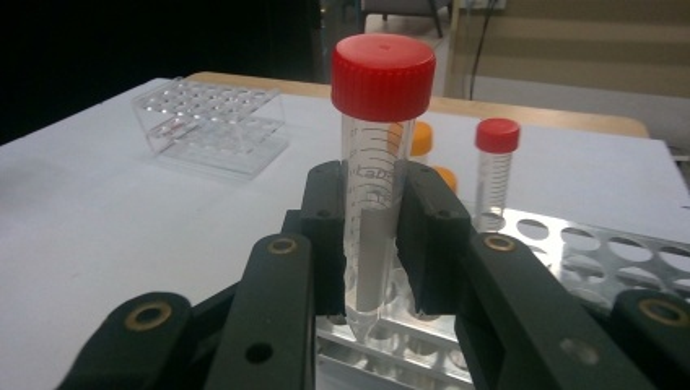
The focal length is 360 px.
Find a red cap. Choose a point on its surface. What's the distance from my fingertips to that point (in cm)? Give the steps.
Where the fingertips would meet: pixel (372, 215), depth ≈ 11.2 cm
Red cap: pixel (497, 138), depth ≈ 17.2 cm
Forward = object depth - fingertip depth = 17.2 - 11.2 = 6.0 cm
Right of the fingertips ≈ 6.6 cm
Down from the fingertips ≈ -3.4 cm
Straight-line distance = √(forward² + right² + down²) = √(6.0² + 6.6² + (-3.4)²) = 9.5 cm
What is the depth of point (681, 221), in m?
0.299
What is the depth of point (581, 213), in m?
0.315
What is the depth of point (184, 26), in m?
1.257
